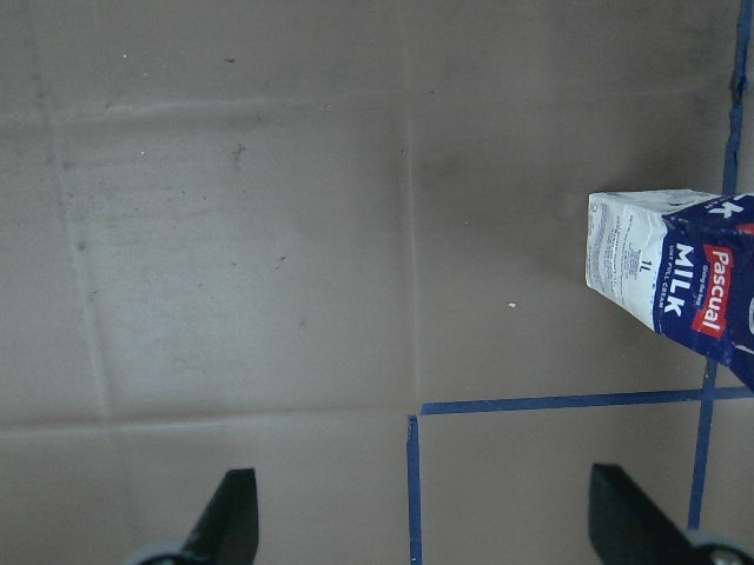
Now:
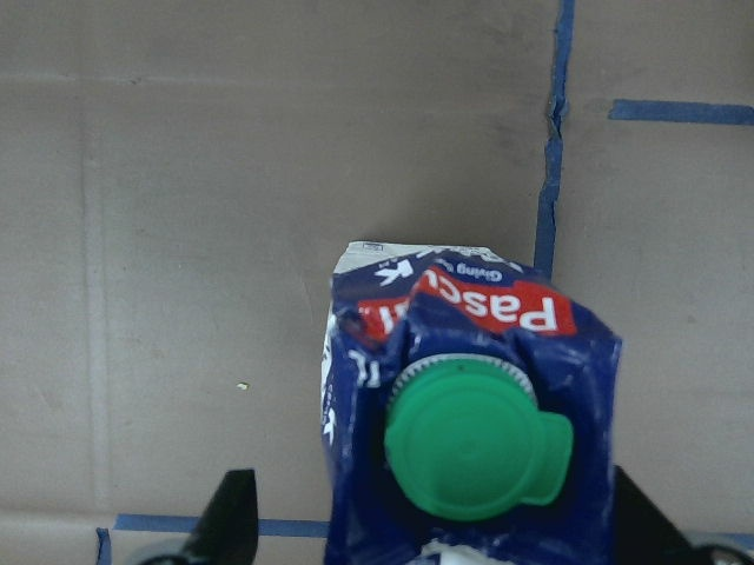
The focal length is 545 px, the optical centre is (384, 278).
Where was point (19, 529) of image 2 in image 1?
[352, 421]
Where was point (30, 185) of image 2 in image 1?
[358, 174]
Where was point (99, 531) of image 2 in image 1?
[409, 417]
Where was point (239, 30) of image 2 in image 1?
[508, 46]
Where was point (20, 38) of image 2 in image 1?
[349, 67]
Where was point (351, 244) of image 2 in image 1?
[592, 195]
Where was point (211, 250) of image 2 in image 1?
[489, 209]
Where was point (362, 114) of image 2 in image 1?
[597, 100]
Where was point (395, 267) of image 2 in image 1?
[722, 207]
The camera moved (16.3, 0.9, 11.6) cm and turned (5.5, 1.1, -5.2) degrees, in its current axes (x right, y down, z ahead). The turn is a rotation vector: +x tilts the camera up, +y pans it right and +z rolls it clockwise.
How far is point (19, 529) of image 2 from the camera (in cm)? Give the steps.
In image 1: (352, 421)
Lens distortion: small
With the camera's turn undone = (352, 421) rotated by (-5.5, -1.1, 5.2) degrees = (325, 475)
Disparity in x = 325 - 19 = 306 px
Pixels from centre = 325 - 384 = -59 px
Depth = (focal length * move right - pixels from centre * move ahead) / disparity = (545 * 16.3 - (-59) * 11.6) / 306 = (8883.5 - (-684.4)) / 306 = 9567.9 / 306 = 31.3 cm
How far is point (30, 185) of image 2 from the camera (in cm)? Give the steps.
In image 1: (358, 174)
Lens distortion: small
With the camera's turn undone = (358, 174) rotated by (-5.5, -1.1, 5.2) degrees = (355, 225)
Disparity in x = 355 - 30 = 325 px
Pixels from centre = 355 - 384 = -29 px
Depth = (focal length * move right - pixels from centre * move ahead) / disparity = (545 * 16.3 - (-29) * 11.6) / 325 = (8883.5 - (-336.4)) / 325 = 9219.9 / 325 = 28.4 cm
